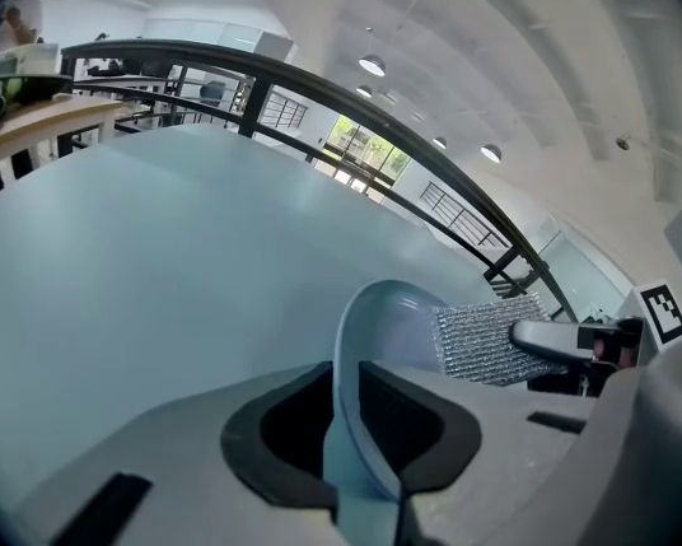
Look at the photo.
Input: farther from camera: the spot at (322, 204) or the scrubber at (485, 340)?
Output: the spot at (322, 204)
Input: What's the distance from my viewpoint to the spot at (465, 266)?
Output: 66.8 cm
Input: Give me the depth of the spot at (494, 232).
Output: 397.6 cm
Input: How far back from the lens is the spot at (452, 260)?
Output: 62.0 cm
Input: What depth would a depth sensor at the camera report for the spot at (513, 320)?
Output: 14.9 cm
Input: depth from camera for the spot at (281, 358)
Output: 14.6 cm
